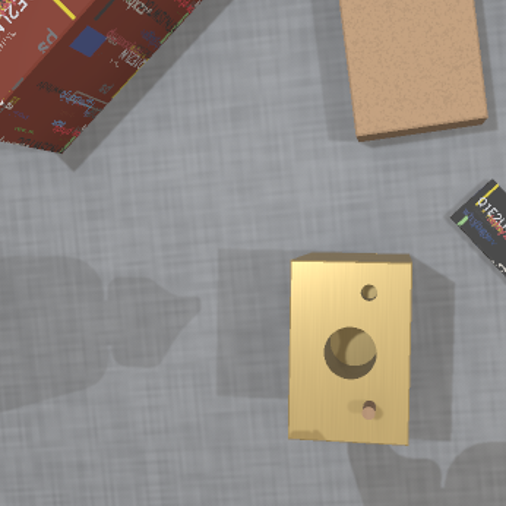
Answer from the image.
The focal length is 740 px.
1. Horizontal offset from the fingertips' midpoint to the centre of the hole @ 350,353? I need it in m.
0.009 metres
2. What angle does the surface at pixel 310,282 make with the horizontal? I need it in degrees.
0°
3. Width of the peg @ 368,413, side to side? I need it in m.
0.004 metres
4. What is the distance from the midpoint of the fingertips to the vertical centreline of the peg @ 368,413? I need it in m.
0.028 metres
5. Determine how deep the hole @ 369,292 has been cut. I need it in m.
0.008 metres
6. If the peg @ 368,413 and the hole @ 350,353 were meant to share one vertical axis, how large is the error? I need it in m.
0.020 metres
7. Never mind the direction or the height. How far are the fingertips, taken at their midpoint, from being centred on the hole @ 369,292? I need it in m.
0.014 metres
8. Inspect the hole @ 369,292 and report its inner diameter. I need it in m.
0.006 metres
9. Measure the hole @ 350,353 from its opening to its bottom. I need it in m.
0.024 metres
